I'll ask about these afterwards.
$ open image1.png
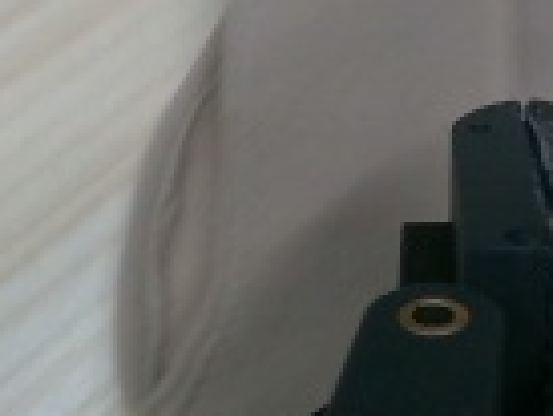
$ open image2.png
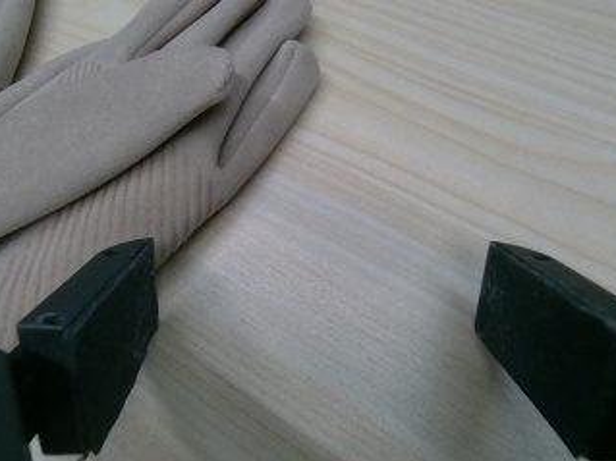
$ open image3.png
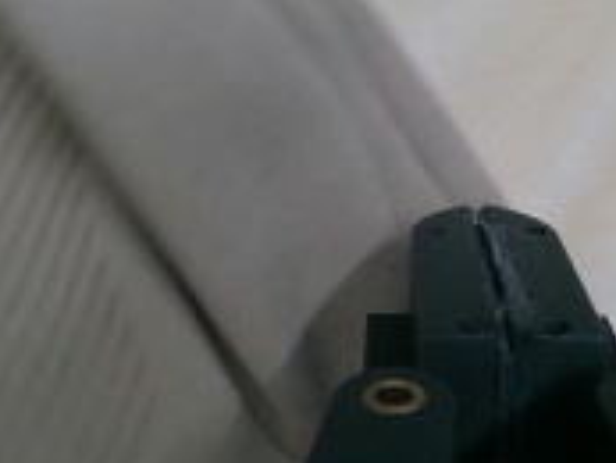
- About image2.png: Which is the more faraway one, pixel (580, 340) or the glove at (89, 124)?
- The glove at (89, 124).
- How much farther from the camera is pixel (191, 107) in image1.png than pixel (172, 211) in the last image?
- 50 millimeters.
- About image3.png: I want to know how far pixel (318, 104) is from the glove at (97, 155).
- Approximately 31 millimeters.
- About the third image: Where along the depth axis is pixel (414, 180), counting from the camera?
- Approximately 108 millimeters.
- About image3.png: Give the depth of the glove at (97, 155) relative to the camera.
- Approximately 105 millimeters.
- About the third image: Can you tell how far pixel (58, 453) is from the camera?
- Approximately 92 millimeters.
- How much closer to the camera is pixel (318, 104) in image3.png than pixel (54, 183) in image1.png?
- 40 millimeters.
